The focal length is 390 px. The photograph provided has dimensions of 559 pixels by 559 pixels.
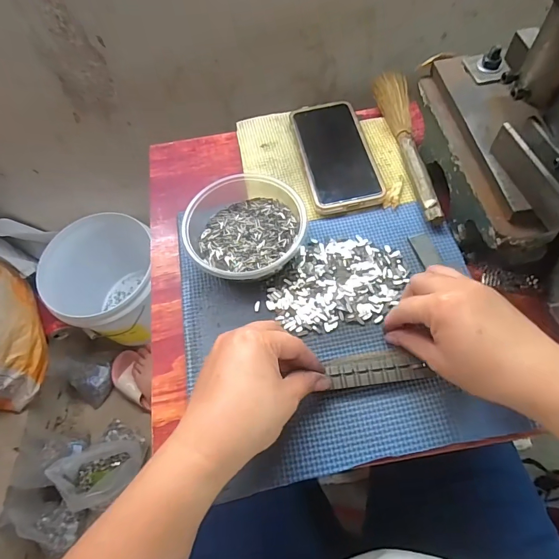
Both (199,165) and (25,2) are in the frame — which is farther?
(25,2)

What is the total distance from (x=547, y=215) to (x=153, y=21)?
561 millimetres

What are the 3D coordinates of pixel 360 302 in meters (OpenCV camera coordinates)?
(0.074, 0.022, 0.358)

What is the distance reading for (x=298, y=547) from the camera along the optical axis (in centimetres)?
40.4

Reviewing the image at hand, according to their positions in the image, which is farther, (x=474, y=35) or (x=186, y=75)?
(x=186, y=75)

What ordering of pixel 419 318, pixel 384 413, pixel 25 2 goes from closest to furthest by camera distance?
pixel 419 318
pixel 384 413
pixel 25 2

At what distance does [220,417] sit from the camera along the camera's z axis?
236 millimetres

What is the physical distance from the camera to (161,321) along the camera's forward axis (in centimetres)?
37.7

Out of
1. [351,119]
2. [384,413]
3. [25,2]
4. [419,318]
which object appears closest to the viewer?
[419,318]

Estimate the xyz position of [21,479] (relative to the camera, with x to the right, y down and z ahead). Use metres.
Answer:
(-0.538, 0.418, 0.814)

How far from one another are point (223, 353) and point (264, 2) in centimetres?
51.3

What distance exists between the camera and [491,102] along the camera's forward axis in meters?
0.360

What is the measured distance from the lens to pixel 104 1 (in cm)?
52.8

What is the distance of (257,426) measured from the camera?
0.792ft

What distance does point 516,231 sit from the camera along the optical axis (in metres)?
0.311

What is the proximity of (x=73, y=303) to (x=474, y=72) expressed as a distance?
0.996 m

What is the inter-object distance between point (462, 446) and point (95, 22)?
26.95 inches

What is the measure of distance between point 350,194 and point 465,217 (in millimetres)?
114

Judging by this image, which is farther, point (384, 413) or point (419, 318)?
point (384, 413)

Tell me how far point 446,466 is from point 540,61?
392 millimetres

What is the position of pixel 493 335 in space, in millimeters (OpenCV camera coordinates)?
(138, 36, 251)

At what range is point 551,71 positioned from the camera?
0.949 feet

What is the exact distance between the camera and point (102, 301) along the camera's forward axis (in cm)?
109.8
